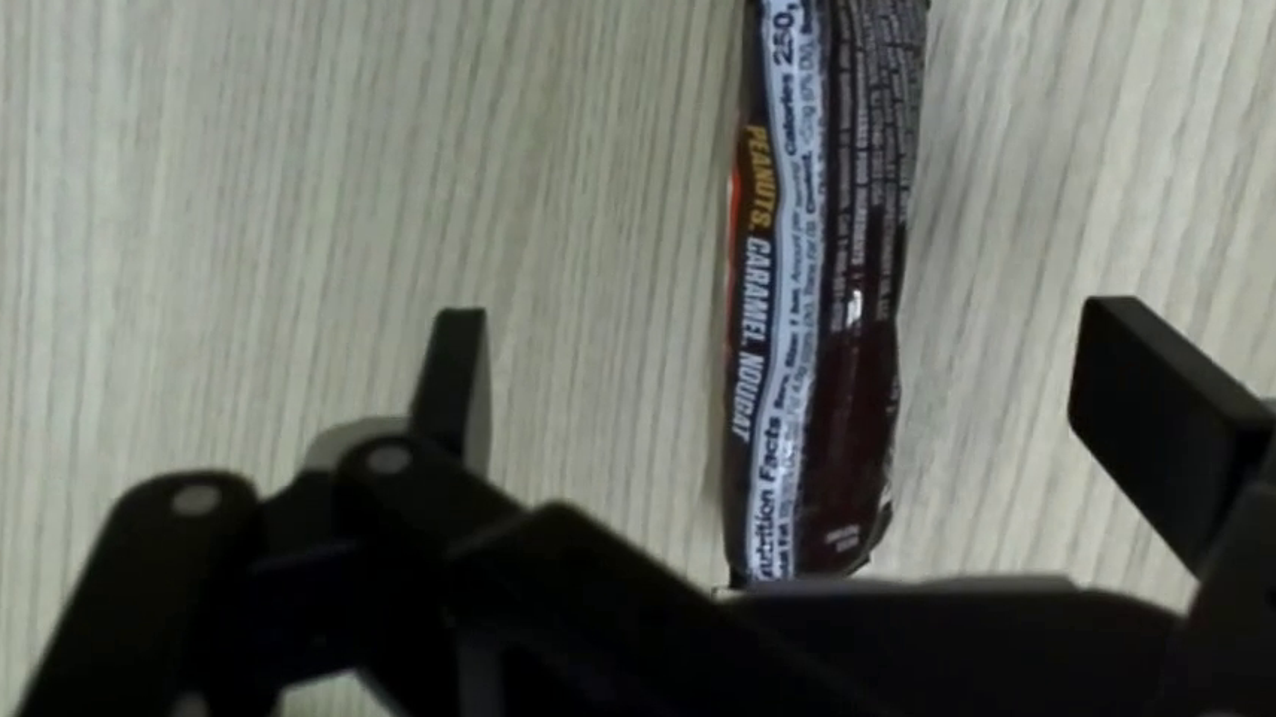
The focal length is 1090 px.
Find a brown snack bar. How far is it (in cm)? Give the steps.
Position in the image: (837, 2)
Opposite edges: (730, 254), (904, 267)
Apparent size = √((904 − 730)² + (267 − 254)²) = 174 px
Actual size ≈ 3.0 cm
Distance = focal length × actual size ÷ apparent size = 1090 × 3.0 ÷ 174 = 18.8 cm
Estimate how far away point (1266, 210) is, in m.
0.204
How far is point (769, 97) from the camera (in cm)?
18.1
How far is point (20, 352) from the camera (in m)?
0.241
